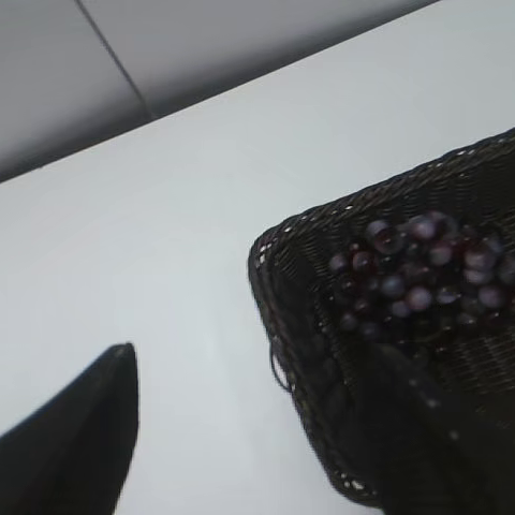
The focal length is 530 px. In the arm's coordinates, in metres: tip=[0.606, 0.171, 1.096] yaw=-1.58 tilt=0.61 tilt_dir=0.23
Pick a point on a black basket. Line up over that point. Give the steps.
Black basket: pixel (285, 323)
Where the gripper would land: (298, 374)
Offset right in the image ≈ -0.008 m
Offset up in the image ≈ 0.032 m
Image right, in the arm's axes = (cos(yaw), sin(yaw)) = (cos(-1.58), sin(-1.58)) = (-0.009, -1.000)
Image up, in the arm's axes = (-sin(yaw), cos(yaw)) = (1.000, -0.009)
Move = offset right * image right + offset up * image up = -0.008 * (-0.009, -1.000) + 0.032 * (1.000, -0.009) = (0.032, 0.008) m
Target = tip + move = (0.606, 0.171) + (0.032, 0.008) = (0.638, 0.179) m
Length of the move = sqrt(0.032^2 + 0.008^2) = 0.033 m
Lined up before moving (within 0.02 m)? 0.033 >= 0.02, so no
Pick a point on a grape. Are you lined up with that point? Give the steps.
Grape: pixel (425, 277)
Where the gripper would land: (298, 374)
Offset right in the image ≈ 0.089 m
Offset up in the image ≈ 0.069 m
Image right, in the arm's axes = (cos(yaw), sin(yaw)) = (cos(-1.58), sin(-1.58)) = (-0.009, -1.000)
Image up, in the arm's axes = (-sin(yaw), cos(yaw)) = (1.000, -0.009)
Move = offset right * image right + offset up * image up = 0.089 * (-0.009, -1.000) + 0.069 * (1.000, -0.009) = (0.068, -0.090) m
Target = tip + move = (0.606, 0.171) + (0.068, -0.090) = (0.674, 0.081) m
Length of the move = sqrt(0.068^2 + (-0.090)^2) = 0.113 m
Lined up (within 0.02 m)? 0.113 >= 0.02, so no
